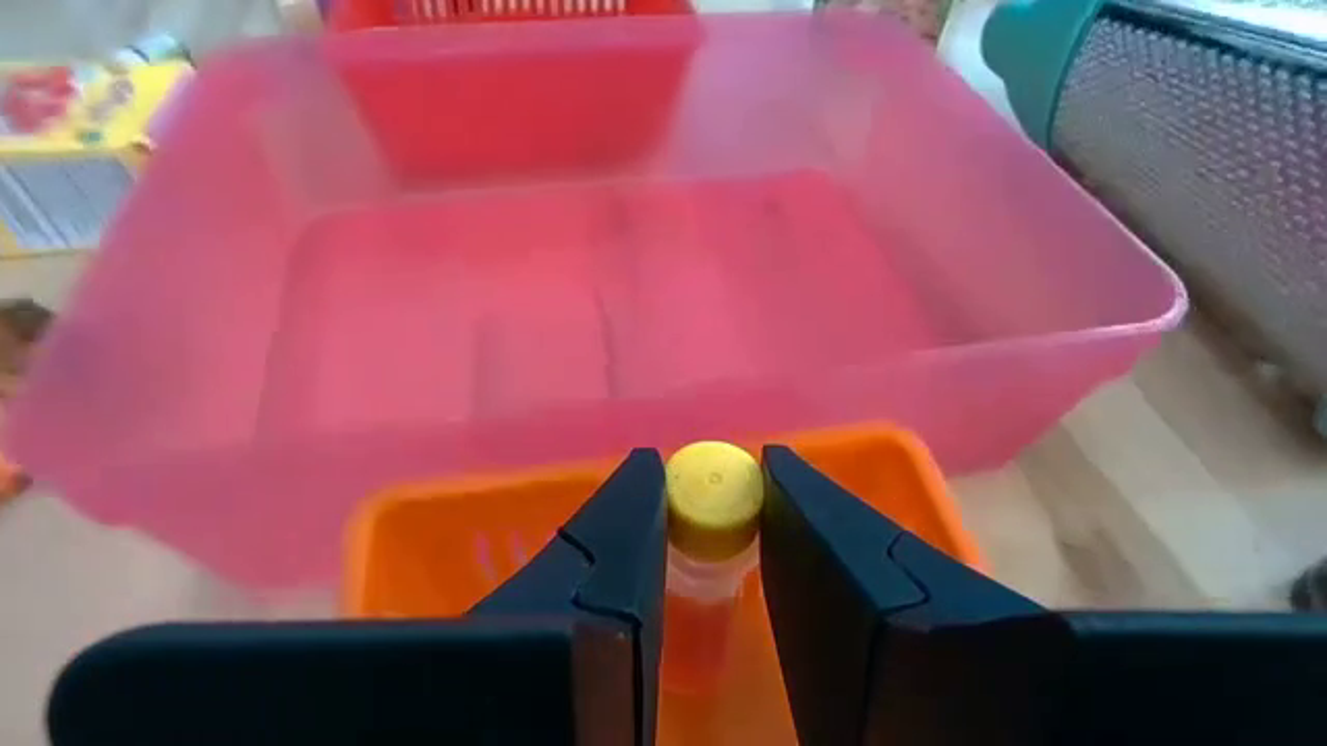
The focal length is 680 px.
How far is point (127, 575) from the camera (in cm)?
17.2
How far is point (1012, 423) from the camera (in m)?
0.174
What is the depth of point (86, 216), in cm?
24.4
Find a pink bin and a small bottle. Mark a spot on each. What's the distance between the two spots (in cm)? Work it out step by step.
Pink bin: at (504, 245), depth ≈ 26.8 cm
Small bottle: at (712, 473), depth ≈ 9.8 cm
Gap across the image ≈ 9.4 cm
Depth gap = 26.8 - 9.8 = 17.0 cm
Total distance = sqrt(gap across the image^2 + depth gap^2) = sqrt(9.4^2 + 17.0^2) = 19.4 cm
